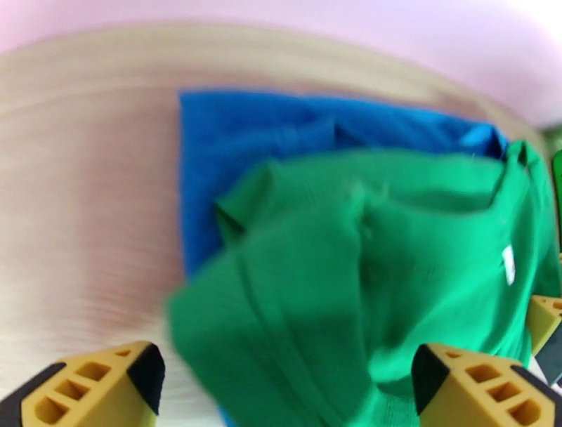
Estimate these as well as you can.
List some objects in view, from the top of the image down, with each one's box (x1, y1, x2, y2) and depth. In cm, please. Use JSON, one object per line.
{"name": "blue cloth", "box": [180, 91, 508, 276], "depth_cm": 10.7}
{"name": "green shirt", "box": [169, 143, 560, 427], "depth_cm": 6.2}

